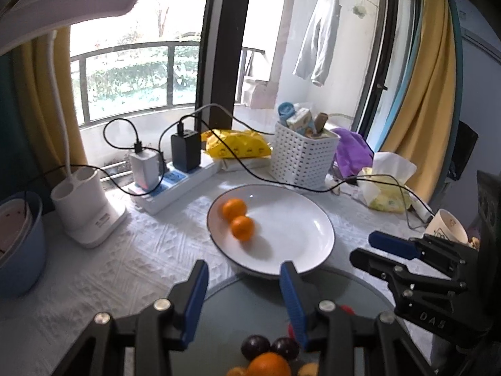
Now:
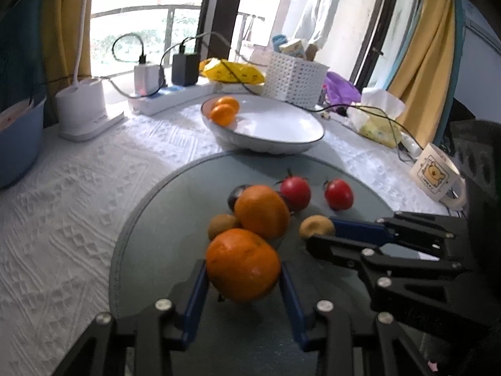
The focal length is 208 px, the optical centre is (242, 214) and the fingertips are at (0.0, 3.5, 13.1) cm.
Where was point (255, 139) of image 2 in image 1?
[267, 274]
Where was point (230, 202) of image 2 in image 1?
[244, 350]
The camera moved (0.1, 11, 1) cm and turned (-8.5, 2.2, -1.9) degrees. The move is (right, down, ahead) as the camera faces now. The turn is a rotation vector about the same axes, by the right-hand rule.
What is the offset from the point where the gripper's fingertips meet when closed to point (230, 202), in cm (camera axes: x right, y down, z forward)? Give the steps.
Match in image 1: (244, 350)
Lens distortion: too large to triangulate
Depth by eye ≈ 16.4 cm
Right of the camera = (x - centre x) · depth / focal length = (230 - 242) · 16.4 / 208 = -0.9 cm
Down from the camera = (y - centre y) · depth / focal length = (202 - 214) · 16.4 / 208 = -0.9 cm
Offset = (right, down, depth) - fingertips = (-0.9, -0.9, 16.4) - (0.0, 3.5, 13.1) = (-0.9, -4.4, 3.3) cm
If I closed now, would that point be between the fingertips? no
